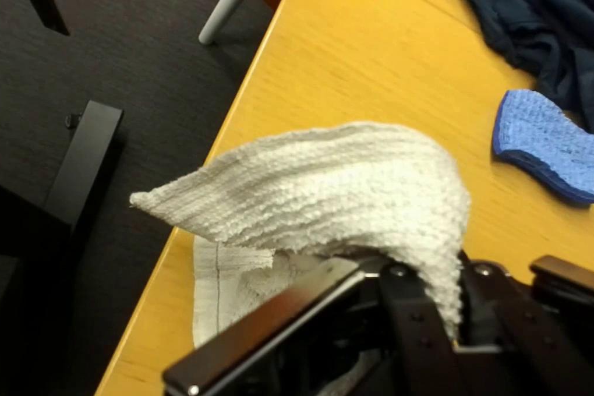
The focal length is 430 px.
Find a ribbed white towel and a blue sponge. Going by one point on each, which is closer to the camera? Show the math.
Ribbed white towel: pixel (346, 186), depth ≈ 15.2 cm
Blue sponge: pixel (552, 146), depth ≈ 35.4 cm
Compare the depths: 15.2 < 35.4
Closer to the camera: ribbed white towel
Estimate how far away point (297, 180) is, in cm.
15.5
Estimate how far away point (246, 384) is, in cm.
8.6
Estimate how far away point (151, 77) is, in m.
0.981
